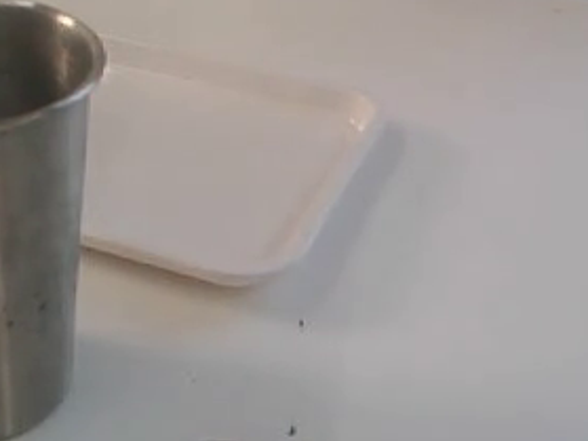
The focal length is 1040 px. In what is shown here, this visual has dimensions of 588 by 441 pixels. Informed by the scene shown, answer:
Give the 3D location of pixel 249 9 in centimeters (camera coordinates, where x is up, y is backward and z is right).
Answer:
(13.1, -65.6, -2.8)

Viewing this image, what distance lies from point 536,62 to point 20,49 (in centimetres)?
37.7

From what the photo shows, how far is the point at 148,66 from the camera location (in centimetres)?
56.8

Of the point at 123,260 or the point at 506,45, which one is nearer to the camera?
the point at 123,260

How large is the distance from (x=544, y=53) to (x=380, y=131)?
0.509 ft

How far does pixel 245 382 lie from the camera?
1.191 feet

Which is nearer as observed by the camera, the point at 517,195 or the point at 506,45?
the point at 517,195

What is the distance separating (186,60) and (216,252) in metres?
0.17

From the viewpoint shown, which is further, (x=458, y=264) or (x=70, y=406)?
(x=458, y=264)

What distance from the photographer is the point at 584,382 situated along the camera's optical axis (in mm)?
378

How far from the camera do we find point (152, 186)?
18.36 inches

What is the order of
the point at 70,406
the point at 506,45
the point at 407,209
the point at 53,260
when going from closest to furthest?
the point at 53,260
the point at 70,406
the point at 407,209
the point at 506,45

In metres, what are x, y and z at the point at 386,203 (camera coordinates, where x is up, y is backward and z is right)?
(0.007, -0.472, 0.042)

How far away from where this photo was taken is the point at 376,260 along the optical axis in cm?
43.3

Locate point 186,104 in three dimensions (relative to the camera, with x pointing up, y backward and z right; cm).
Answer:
(6.0, -53.8, -5.6)

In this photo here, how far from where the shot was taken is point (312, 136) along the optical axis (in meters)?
0.52

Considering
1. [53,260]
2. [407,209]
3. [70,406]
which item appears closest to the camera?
[53,260]

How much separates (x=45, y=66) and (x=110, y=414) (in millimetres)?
117

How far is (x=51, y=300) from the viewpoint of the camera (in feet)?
1.01

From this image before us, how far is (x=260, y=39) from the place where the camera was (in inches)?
24.37

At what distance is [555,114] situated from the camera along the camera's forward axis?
560 mm

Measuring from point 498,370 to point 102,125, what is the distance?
23.7 cm
